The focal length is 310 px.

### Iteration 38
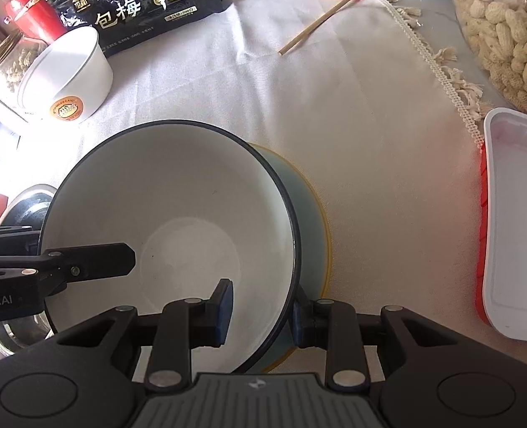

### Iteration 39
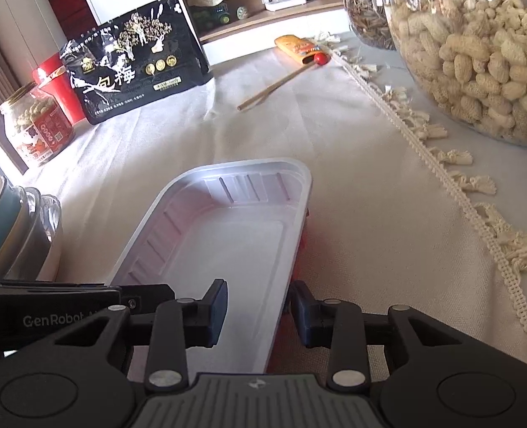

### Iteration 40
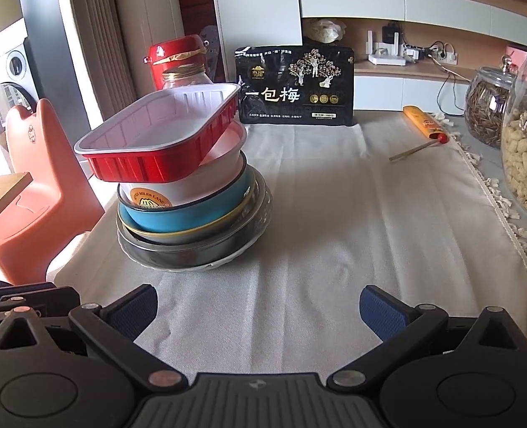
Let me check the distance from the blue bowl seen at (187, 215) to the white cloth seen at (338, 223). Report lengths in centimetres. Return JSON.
{"answer_cm": 19.1}
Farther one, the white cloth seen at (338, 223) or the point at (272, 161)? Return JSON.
{"answer": "point at (272, 161)"}
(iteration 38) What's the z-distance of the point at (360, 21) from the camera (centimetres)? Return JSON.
{"answer_cm": 30.0}
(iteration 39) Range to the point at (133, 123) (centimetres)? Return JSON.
{"answer_cm": 44.0}
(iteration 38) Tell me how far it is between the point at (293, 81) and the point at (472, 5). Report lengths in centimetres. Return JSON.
{"answer_cm": 19.3}
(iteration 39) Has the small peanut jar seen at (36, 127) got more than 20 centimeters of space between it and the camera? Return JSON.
{"answer": true}
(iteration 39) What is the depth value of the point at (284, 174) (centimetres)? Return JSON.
{"answer_cm": 18.7}
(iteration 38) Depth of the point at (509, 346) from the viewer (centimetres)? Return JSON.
{"answer_cm": 16.1}
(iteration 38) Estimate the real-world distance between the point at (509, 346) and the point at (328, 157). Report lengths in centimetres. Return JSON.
{"answer_cm": 21.3}
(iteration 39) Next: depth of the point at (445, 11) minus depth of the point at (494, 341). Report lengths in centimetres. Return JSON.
{"answer_cm": 5.2}
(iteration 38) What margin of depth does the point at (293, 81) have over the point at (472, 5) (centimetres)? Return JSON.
{"answer_cm": 11.7}
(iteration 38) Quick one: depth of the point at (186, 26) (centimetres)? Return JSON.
{"answer_cm": 38.3}
